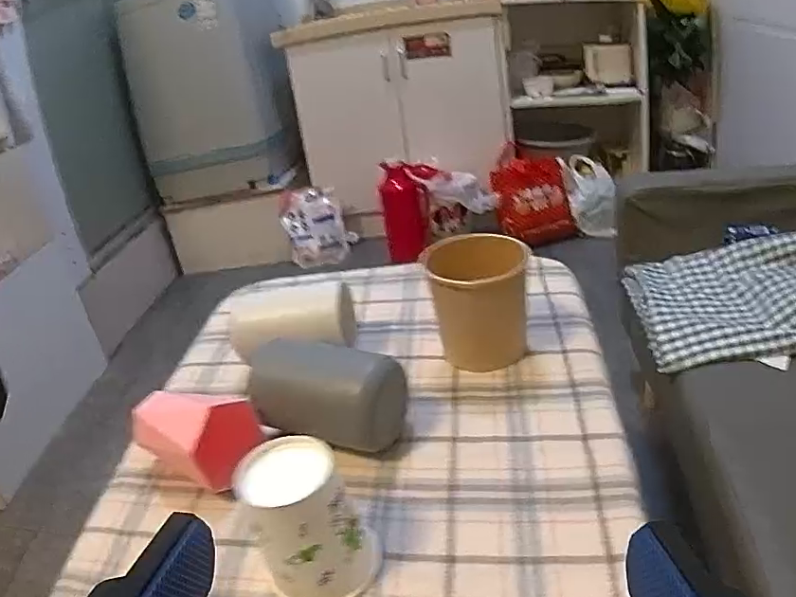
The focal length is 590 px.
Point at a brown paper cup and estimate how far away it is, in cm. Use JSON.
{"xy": [482, 293], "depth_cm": 43.6}
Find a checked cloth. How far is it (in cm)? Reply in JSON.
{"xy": [788, 293], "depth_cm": 79.0}
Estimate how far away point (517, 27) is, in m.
1.820
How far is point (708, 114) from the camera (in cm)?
191.8
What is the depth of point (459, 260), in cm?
49.7
